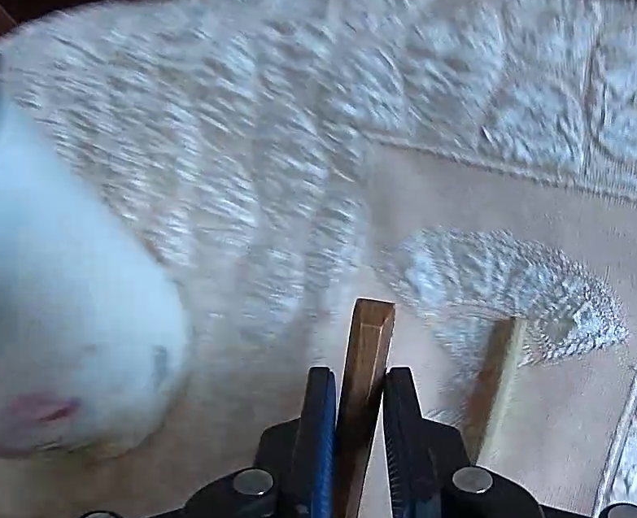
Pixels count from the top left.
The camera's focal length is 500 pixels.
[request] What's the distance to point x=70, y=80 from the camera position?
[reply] approximately 22.0 centimeters
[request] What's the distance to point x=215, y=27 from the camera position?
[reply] approximately 18.0 centimeters
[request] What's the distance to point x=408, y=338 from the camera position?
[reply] approximately 15.2 centimeters
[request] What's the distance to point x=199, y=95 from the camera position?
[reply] approximately 18.7 centimeters
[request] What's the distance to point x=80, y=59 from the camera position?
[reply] approximately 21.6 centimeters
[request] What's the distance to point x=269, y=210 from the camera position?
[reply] approximately 18.5 centimeters
